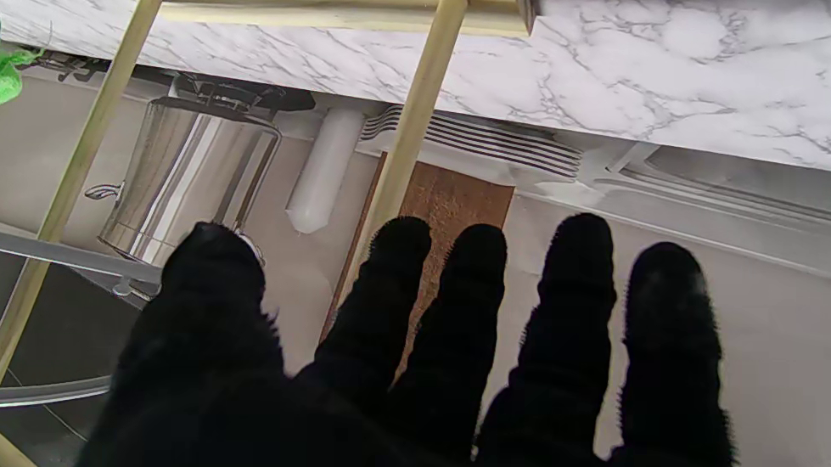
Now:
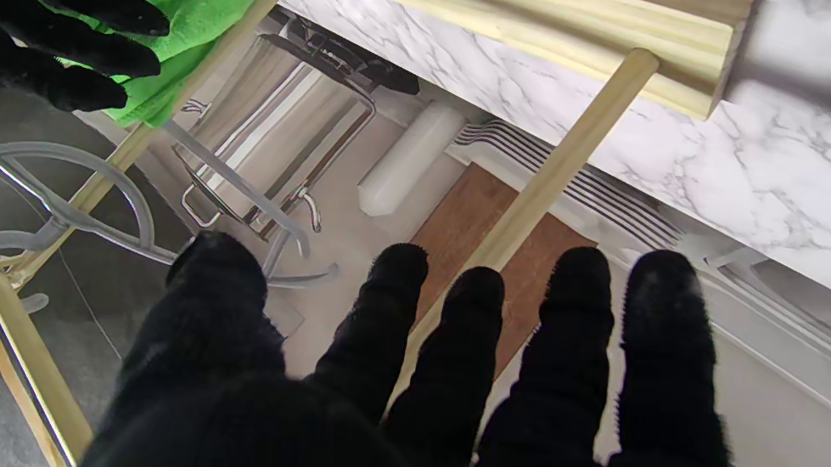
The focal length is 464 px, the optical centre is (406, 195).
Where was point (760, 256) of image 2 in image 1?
[648, 147]
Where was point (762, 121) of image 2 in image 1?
[575, 22]
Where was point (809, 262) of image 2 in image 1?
[682, 134]
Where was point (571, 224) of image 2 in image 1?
[486, 177]
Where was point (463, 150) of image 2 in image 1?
[371, 144]
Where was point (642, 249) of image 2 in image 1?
[554, 176]
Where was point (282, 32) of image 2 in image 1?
[171, 92]
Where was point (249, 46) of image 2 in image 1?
[141, 116]
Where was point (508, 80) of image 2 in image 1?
[378, 64]
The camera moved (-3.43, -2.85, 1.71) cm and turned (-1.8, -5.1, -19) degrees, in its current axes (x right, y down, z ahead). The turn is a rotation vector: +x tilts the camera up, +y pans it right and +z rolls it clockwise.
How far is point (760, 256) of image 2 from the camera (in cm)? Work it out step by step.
Same point in image 1: (648, 147)
Lens distortion: small
With the camera's turn undone = (648, 147) rotated by (1.8, 5.1, 19) degrees = (708, 223)
Parallax in x = 708 - 760 = -52 px
Pixels from centre = 708 - 406 = 302 px
Depth = (focal length * move right - pixels from centre * move ahead) / parallax = (464 * (-3.43) - 302 * 1.71) / (-52) = (-1591.52 - 516.42) / (-52) = -2107.94 / (-52) = 40.5 cm
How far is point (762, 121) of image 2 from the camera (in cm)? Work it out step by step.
Same point in image 1: (575, 22)
Lens distortion: small
With the camera's turn undone = (575, 22) rotated by (1.8, 5.1, 19) degrees = (678, 73)
Parallax in x = 678 - 762 = -84 px
Pixels from centre = 678 - 406 = 272 px
Depth = (focal length * move right - pixels from centre * move ahead) / parallax = (464 * (-3.43) - 272 * 1.71) / (-84) = (-1591.52 - 465.12) / (-84) = -2056.64 / (-84) = 24.5 cm
